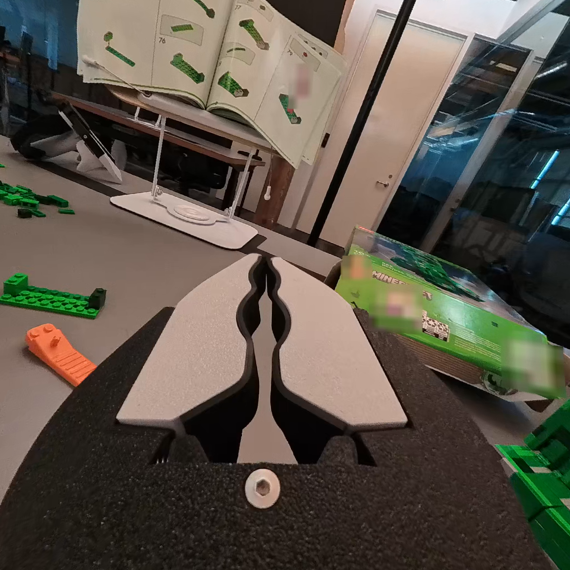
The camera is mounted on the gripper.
How far into the scene is the open instruction booklet near (179, 36), counting from the camera?
A. 57.7 cm B. 37.9 cm

B.

Checking: how far is the spot at pixel (36, 168) from my camera right now?
A. 25.8 cm B. 47.0 cm C. 85.9 cm

B.

How much greater is the camera distance to the spot at pixel (479, 18) than to the spot at pixel (217, 412)?
A. 565.8 cm B. 287.3 cm

B.

Okay, the spot at pixel (484, 7) versus the spot at pixel (3, 390): which one's closer to the camera?
A. the spot at pixel (484, 7) B. the spot at pixel (3, 390)

B.

Which object, the spot at pixel (33, 85) or the spot at pixel (117, 93), has more distance to the camera?
A. the spot at pixel (33, 85) B. the spot at pixel (117, 93)

A.

The spot at pixel (33, 85) to the open instruction booklet near (179, 36), how far?
A. 398.3 cm B. 190.9 cm

A.

